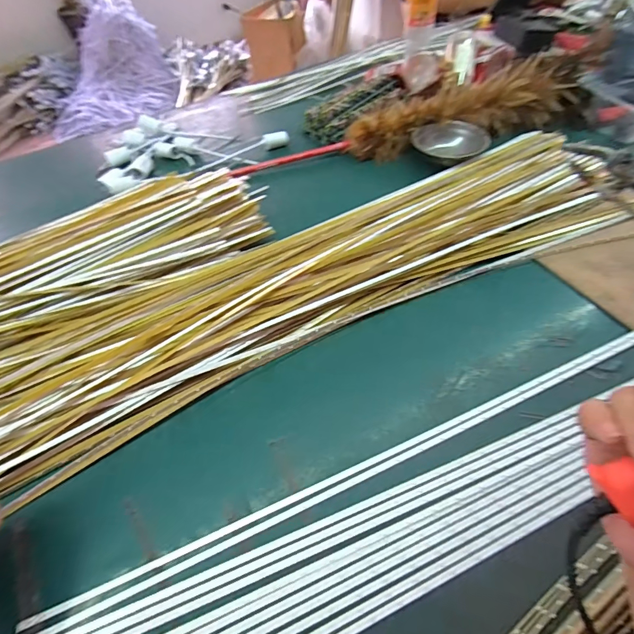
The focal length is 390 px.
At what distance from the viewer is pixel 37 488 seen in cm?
38.1

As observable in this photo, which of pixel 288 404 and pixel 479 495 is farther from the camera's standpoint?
pixel 288 404

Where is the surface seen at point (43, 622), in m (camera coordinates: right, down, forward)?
(-0.230, 0.257, 0.327)

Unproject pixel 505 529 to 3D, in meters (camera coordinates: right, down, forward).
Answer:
(0.165, 0.186, 0.342)

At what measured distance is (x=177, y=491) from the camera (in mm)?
388

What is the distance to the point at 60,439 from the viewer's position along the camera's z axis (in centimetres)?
40.9

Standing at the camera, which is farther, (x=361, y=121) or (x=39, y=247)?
(x=361, y=121)

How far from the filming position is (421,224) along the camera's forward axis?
555 millimetres

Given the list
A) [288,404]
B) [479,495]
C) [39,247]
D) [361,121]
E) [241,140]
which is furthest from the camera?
[241,140]

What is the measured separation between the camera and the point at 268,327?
47.8 cm

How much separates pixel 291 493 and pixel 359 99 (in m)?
0.745

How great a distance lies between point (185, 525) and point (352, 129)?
0.684 metres

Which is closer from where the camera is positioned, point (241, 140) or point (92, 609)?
point (92, 609)

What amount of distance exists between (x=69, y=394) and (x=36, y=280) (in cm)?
19.4

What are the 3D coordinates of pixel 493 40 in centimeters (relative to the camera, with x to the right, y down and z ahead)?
(37.9, -59.5, 83.6)

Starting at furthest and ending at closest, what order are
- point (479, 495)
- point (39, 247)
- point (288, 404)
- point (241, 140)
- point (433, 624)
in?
point (241, 140)
point (39, 247)
point (288, 404)
point (479, 495)
point (433, 624)

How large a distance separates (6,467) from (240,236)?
38.7 centimetres

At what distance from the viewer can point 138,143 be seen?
0.811 meters

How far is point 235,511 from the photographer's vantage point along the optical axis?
0.373 metres

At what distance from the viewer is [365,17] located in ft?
7.645

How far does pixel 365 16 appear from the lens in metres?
2.330

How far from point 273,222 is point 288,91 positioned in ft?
1.768

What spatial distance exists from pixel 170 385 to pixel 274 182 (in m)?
0.412
